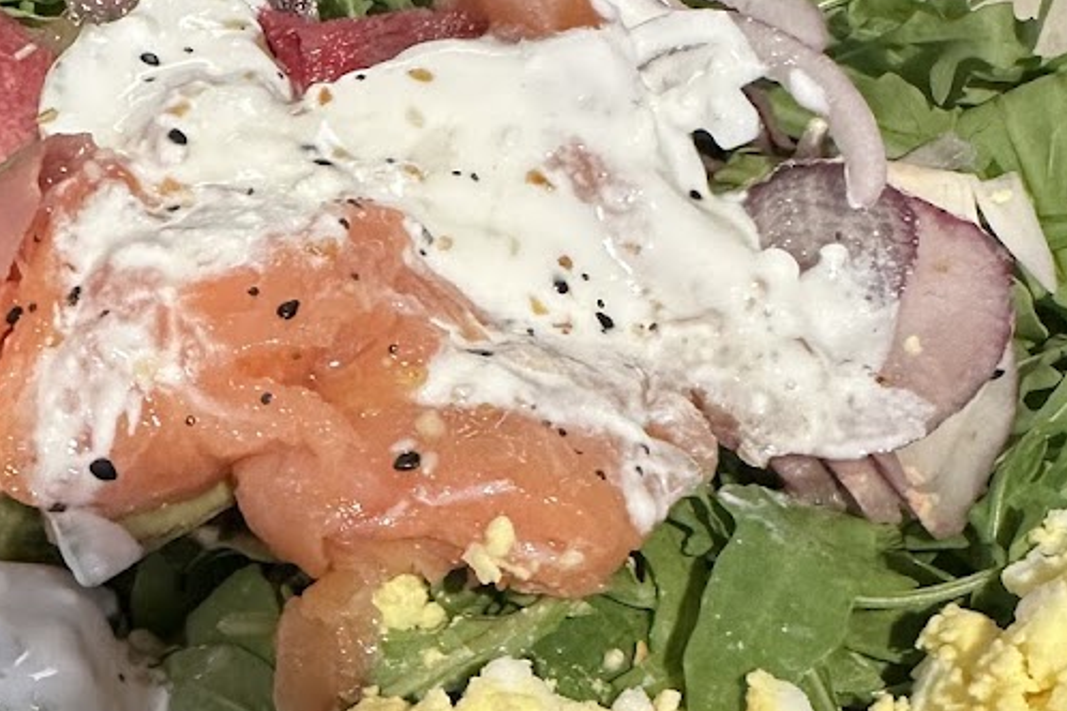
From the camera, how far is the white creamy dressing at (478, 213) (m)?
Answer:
I'd say 0.226 metres.
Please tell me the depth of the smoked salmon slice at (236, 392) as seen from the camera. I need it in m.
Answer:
Maybe 0.216 metres.
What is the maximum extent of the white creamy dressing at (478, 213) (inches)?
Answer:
Approximately 3.6 inches.
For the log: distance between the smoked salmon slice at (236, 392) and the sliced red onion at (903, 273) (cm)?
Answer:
My estimate is 7.2 centimetres.
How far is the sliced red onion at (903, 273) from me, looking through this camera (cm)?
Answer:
23.2 centimetres.
